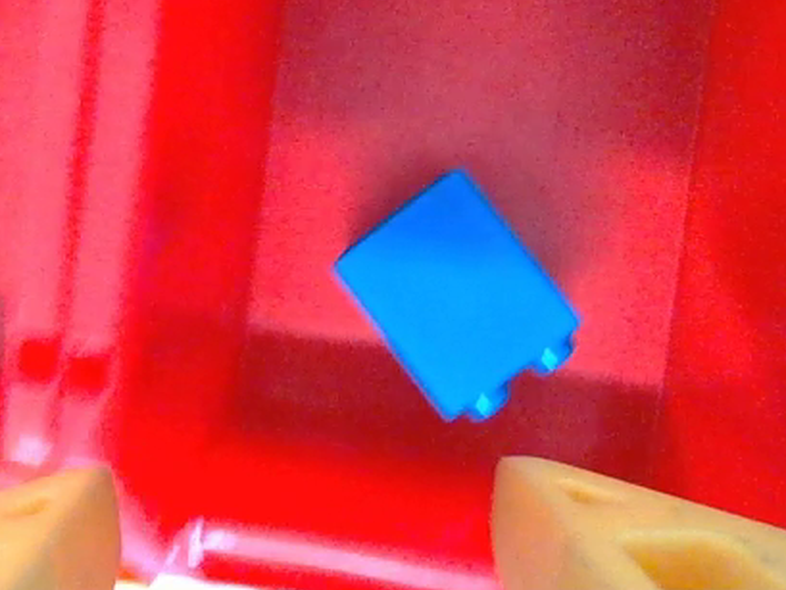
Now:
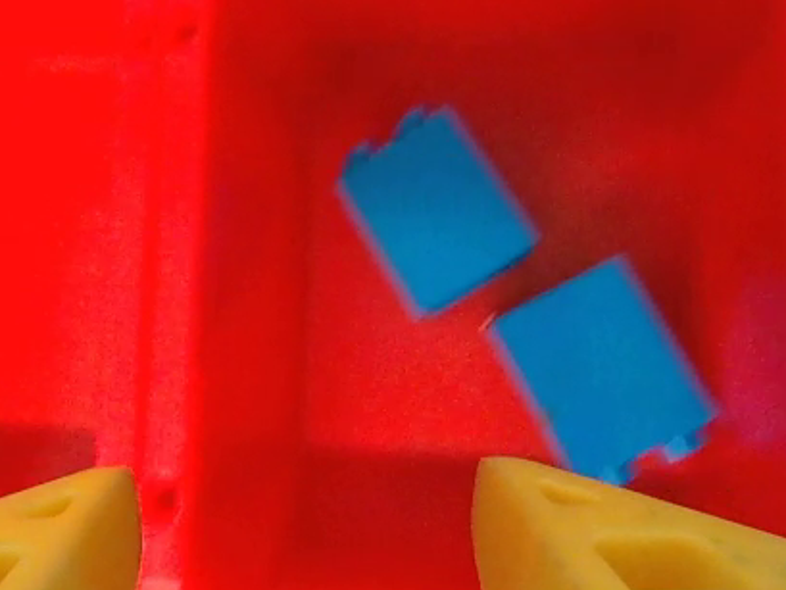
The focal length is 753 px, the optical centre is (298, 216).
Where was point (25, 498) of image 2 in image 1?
on the gripper
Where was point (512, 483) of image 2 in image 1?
on the gripper
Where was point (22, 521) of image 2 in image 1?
on the gripper
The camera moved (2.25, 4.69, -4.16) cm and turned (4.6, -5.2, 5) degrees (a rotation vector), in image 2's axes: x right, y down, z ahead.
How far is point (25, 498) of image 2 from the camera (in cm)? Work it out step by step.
Match in image 1: it moves with the camera, so can't triangulate
Depth ≈ 8.1 cm
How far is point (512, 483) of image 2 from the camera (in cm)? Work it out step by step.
Match in image 1: it moves with the camera, so can't triangulate
Depth ≈ 8.2 cm
